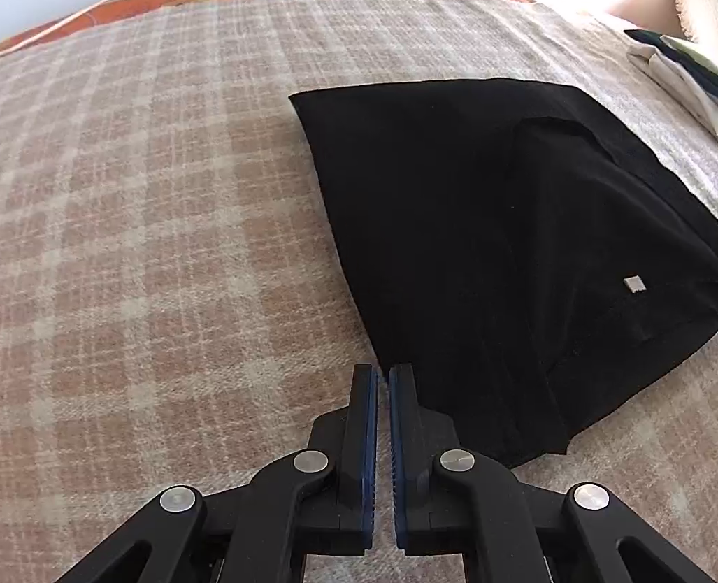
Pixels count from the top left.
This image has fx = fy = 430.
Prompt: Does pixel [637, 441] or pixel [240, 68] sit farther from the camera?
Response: pixel [240, 68]

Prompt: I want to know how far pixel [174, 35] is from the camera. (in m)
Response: 0.293

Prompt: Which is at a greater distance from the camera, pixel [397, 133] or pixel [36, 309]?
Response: pixel [397, 133]

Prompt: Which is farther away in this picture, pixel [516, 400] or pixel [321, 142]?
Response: pixel [321, 142]

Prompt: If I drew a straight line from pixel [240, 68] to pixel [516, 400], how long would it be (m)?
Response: 0.271

